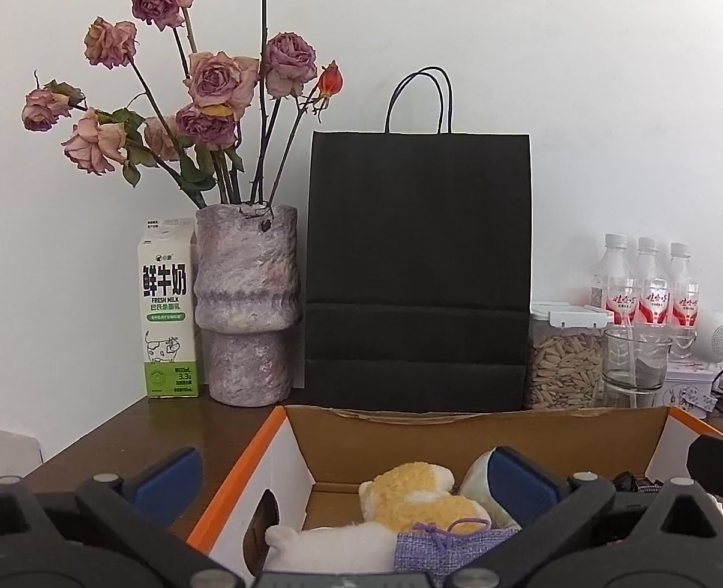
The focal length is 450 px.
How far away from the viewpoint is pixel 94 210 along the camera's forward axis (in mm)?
636

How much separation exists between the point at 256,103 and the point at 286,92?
14.8 centimetres

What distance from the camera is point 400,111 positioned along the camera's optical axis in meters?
0.587

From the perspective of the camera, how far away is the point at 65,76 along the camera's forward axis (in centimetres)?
62.0

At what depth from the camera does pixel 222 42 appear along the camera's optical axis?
0.601 meters

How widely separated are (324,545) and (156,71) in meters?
0.714

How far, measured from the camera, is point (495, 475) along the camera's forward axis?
0.123 metres

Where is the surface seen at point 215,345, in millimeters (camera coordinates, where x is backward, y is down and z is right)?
(-535, 61, -182)

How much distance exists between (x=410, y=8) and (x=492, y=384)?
1.800 feet

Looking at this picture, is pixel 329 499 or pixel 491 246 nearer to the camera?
pixel 329 499

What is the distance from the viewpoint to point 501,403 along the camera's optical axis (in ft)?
1.624

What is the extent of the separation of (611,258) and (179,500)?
0.609 metres

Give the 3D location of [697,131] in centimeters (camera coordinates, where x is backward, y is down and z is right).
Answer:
(-55.9, -28.9, 56.1)

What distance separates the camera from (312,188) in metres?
0.505

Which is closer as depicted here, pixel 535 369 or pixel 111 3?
pixel 535 369

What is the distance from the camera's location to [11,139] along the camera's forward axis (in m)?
0.637

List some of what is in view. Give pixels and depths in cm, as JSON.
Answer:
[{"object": "black paper bag", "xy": [419, 274], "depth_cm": 49.9}, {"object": "purple cloth sachet", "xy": [440, 545], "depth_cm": 17.8}, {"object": "open cardboard box", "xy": [470, 442], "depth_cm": 31.8}, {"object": "yellow-and-white plush toy", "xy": [416, 500], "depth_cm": 22.1}, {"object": "milk carton", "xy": [168, 322], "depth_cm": 53.9}, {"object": "white plush", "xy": [332, 548], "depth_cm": 19.1}]

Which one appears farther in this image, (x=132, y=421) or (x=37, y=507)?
(x=132, y=421)
